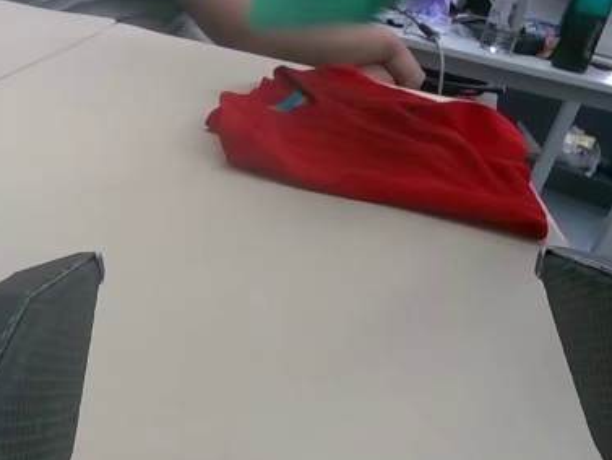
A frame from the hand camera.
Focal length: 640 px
Input: Distance from the spot at pixel x=374, y=212 to the spot at pixel x=67, y=416?
(1) 47 cm
(2) 30 cm
(3) 12 cm
(4) 19 cm
Output: 2
Input: Distance from the spot at pixel x=57, y=457 to the spot at pixel x=580, y=56?
(1) 244 cm
(2) 138 cm
Output: 2
Input: Distance from the spot at pixel x=405, y=169 to the spot at pixel x=603, y=23?
(1) 51 cm
(2) 106 cm
(3) 218 cm
Output: 2
